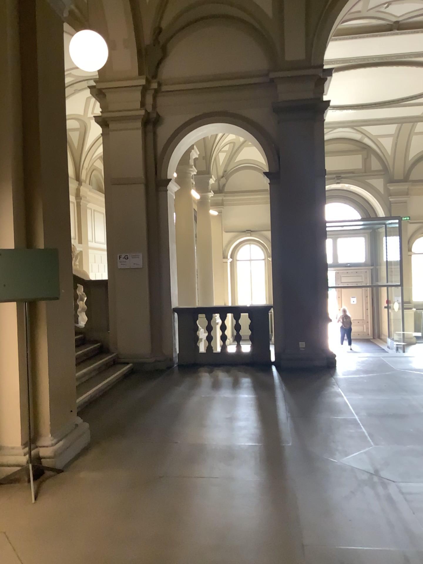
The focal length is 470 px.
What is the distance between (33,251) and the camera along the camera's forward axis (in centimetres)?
366

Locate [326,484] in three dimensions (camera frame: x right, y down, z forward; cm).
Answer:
(83, 151, 338)

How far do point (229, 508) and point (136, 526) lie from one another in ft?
2.00

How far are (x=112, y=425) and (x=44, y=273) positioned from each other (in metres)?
1.94

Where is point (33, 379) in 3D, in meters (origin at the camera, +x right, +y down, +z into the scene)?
(-1.42, 0.83, 3.76)

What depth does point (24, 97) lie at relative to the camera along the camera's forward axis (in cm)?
383

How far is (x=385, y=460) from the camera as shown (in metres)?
3.76

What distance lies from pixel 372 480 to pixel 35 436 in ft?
8.68

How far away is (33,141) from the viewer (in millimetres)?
3877

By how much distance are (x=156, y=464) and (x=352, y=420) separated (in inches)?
80.9

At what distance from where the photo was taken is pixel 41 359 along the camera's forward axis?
3.77 metres

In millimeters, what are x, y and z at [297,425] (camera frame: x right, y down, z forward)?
(856, 1473, 4617)

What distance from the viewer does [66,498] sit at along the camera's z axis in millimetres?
3285

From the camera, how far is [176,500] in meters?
3.22

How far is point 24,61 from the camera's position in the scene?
383cm

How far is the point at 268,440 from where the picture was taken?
425cm
